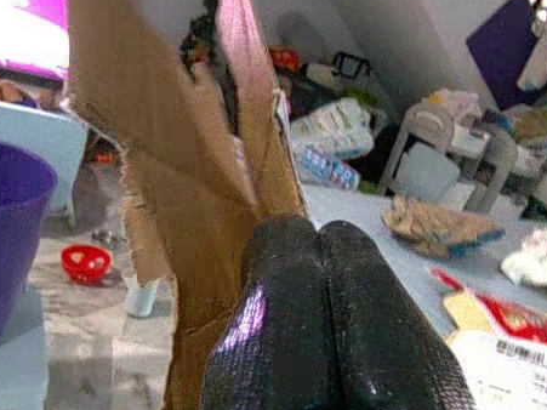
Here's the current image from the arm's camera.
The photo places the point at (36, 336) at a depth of 87 centimeters.
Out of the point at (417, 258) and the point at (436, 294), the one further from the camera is the point at (417, 258).
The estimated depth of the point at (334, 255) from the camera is 8 centimeters.
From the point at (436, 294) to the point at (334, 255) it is 39 centimeters.
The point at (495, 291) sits 51 centimeters from the camera.
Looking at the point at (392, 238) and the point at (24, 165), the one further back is the point at (24, 165).
